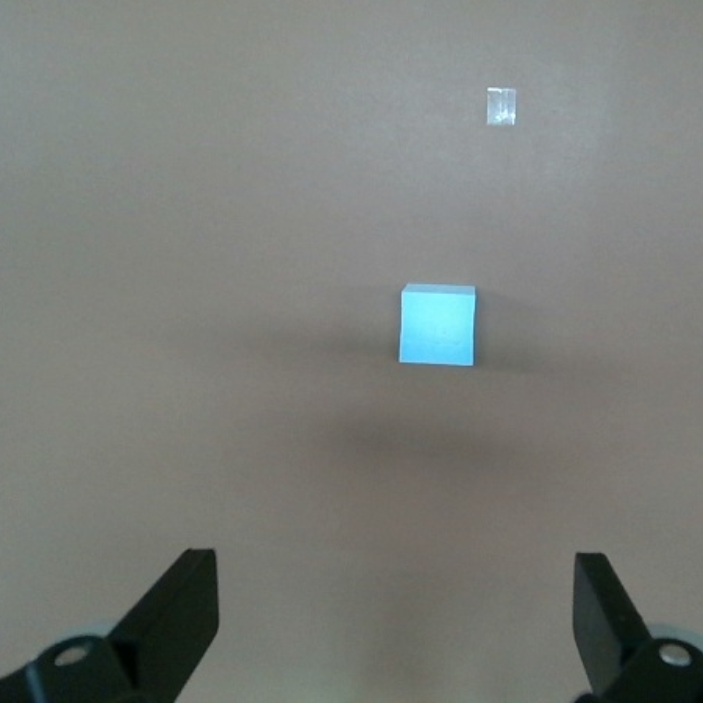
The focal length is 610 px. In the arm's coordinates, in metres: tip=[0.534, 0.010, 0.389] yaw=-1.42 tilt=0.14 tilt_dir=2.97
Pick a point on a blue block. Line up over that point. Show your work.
Blue block: pixel (436, 311)
Spot straight below the gripper: (441, 319)
Error right in the picture ~ -0.004 m
Error up in the picture ~ 0.007 m
Picture right, in the arm's axes = (cos(yaw), sin(yaw)) = (cos(-1.42), sin(-1.42)) = (0.150, -0.989)
Picture up, in the arm's axes = (-sin(yaw), cos(yaw)) = (0.989, 0.150)
Move = error right * picture right + error up * picture up = -0.004 * (0.150, -0.989) + 0.007 * (0.989, 0.150) = (0.006, 0.005) m
Goal = tip + move = (0.534, 0.010) + (0.006, 0.005) = (0.540, 0.015) m
Distance to move = sqrt(0.006**2 + 0.005**2) = 0.008 m
Lined up already (within 0.02 m)? 0.008 < 0.02, so yes
